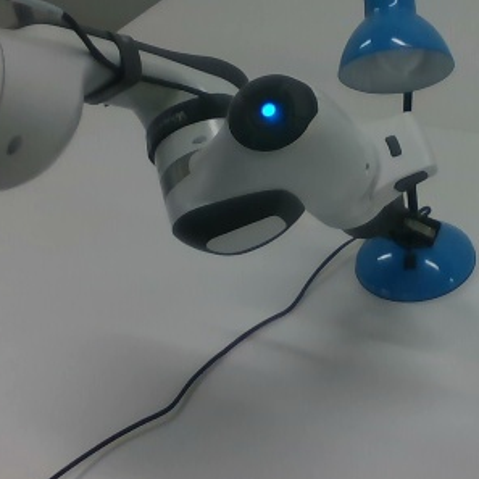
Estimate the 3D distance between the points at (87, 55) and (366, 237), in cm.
33.8
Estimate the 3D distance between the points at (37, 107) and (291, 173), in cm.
21.7
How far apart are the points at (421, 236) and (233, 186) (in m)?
0.261
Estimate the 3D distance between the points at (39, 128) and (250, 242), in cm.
24.6
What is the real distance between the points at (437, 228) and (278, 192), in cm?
23.0
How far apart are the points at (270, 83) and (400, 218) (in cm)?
23.5
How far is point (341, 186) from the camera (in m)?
0.833
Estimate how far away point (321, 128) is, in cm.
77.2
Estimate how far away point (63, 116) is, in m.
0.657
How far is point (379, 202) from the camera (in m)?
0.881
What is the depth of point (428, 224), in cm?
98.4
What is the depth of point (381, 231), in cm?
94.1
